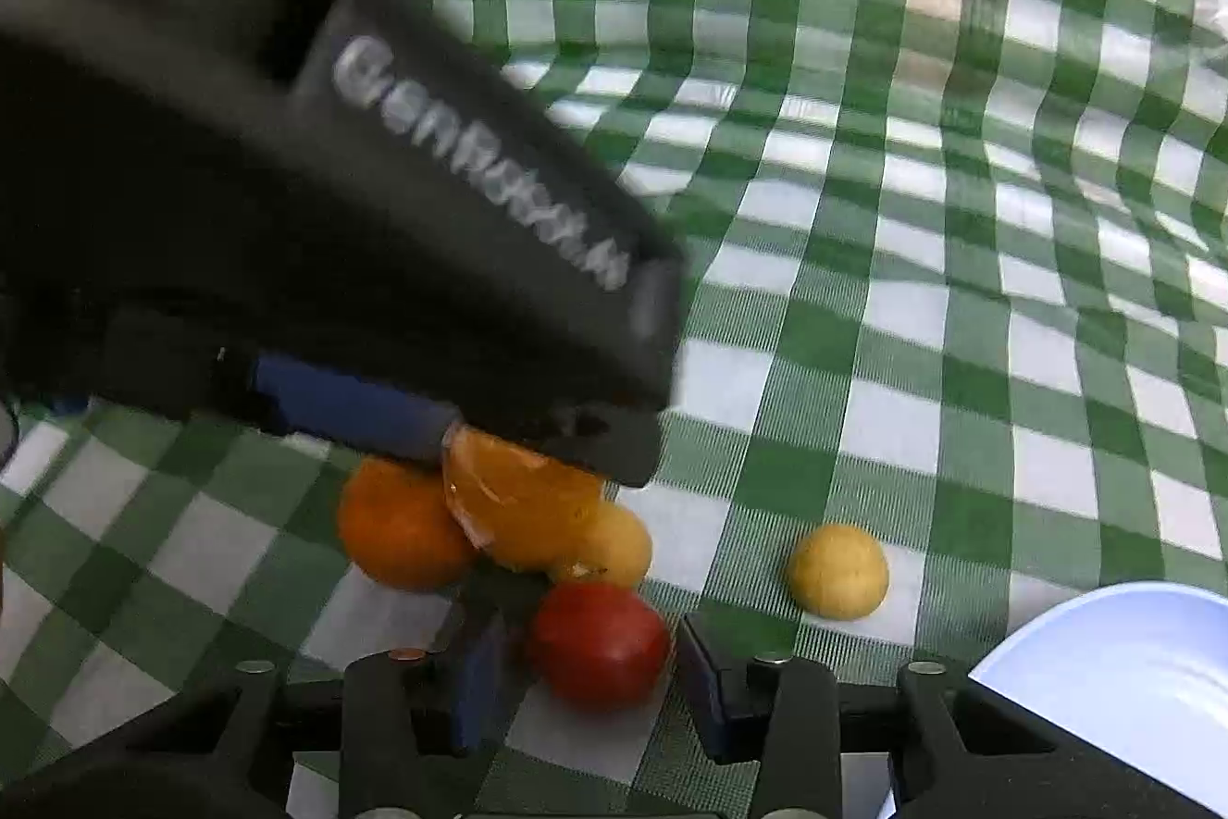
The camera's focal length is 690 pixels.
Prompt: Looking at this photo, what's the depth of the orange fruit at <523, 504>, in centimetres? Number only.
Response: 14.8

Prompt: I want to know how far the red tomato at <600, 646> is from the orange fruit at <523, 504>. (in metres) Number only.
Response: 0.036

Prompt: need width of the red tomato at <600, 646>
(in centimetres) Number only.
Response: 3.2

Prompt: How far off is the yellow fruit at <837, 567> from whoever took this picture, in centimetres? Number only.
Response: 17.2

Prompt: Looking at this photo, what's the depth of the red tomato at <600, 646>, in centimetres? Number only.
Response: 15.0

